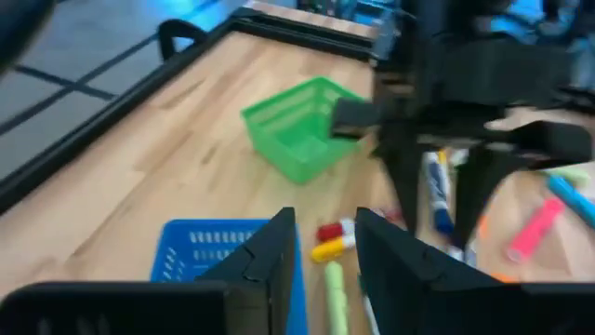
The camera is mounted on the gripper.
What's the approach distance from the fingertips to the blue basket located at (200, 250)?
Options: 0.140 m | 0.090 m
0.140 m
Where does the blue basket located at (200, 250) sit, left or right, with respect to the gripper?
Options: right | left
left
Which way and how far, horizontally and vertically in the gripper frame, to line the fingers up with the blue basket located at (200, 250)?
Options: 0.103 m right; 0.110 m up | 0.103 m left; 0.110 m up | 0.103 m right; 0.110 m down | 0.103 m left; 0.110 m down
0.103 m left; 0.110 m down
